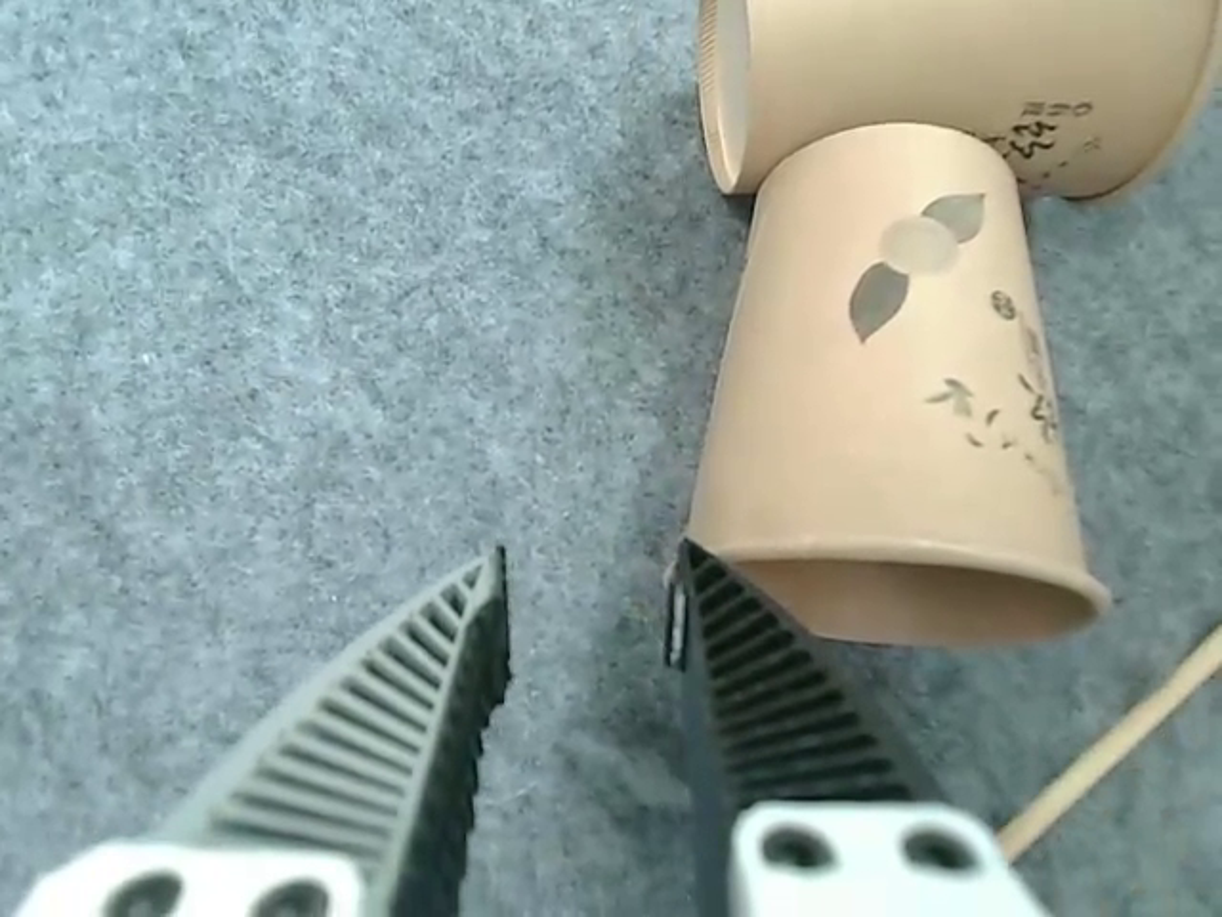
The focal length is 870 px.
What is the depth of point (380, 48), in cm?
18.6
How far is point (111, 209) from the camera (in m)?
0.171
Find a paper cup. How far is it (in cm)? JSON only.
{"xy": [884, 486], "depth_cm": 12.2}
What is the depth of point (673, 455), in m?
0.179
